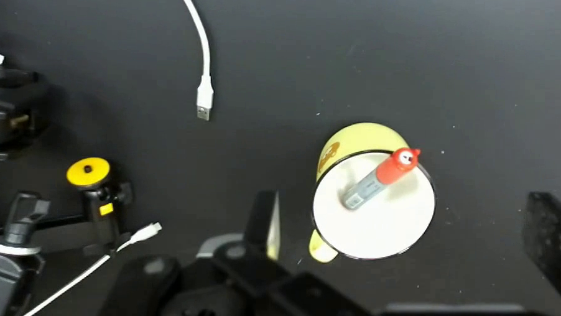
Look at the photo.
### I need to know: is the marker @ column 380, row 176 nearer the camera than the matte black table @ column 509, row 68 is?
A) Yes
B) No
A

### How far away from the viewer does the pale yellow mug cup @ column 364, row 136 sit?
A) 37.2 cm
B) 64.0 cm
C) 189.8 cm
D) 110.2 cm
A

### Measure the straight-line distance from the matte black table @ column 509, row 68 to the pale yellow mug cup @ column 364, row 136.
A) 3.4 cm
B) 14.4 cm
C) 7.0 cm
B

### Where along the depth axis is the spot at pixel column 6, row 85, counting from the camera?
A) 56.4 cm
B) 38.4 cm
B

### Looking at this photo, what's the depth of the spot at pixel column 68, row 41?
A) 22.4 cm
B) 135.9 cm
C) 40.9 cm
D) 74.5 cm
C

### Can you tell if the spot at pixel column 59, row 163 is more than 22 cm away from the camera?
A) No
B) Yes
B

